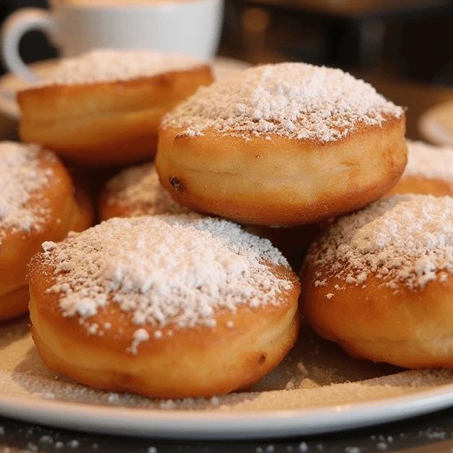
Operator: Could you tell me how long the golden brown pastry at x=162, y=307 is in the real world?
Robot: Approx. 8.5 cm.
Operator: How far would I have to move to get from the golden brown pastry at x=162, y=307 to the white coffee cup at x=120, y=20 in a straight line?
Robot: Approx. 24.9 cm.
